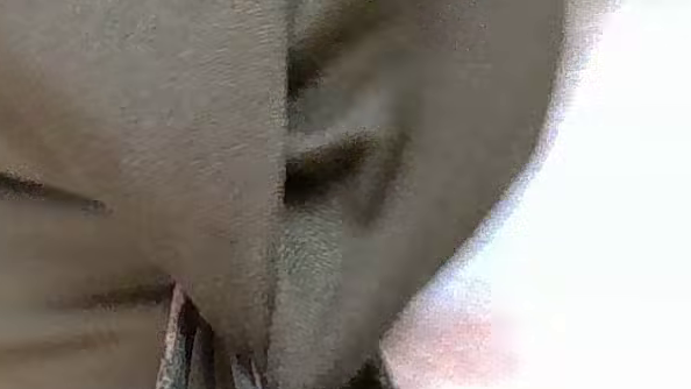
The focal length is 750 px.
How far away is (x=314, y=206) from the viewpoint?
14.1 centimetres

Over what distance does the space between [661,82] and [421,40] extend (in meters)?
0.05

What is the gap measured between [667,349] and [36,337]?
0.14 meters

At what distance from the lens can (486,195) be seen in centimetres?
14.5

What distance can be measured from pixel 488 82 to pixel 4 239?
4.12 inches

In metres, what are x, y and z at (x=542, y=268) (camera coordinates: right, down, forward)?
(0.041, 0.016, 0.174)

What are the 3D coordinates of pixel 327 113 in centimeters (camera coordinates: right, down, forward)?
(-0.4, -1.5, 14.4)

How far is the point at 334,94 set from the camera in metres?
0.14

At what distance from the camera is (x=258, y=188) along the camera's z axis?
0.13 m

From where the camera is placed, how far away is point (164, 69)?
13.3cm

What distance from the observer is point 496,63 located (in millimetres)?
143

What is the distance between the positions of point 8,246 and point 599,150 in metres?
0.13

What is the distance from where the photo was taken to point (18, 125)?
14.1 cm

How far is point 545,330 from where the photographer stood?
17.8 cm

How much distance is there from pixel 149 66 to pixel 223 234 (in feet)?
0.11

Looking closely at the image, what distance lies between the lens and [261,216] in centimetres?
13.0

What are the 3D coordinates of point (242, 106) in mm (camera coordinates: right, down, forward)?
(-19, -15, 132)

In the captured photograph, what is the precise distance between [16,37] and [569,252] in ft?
0.40
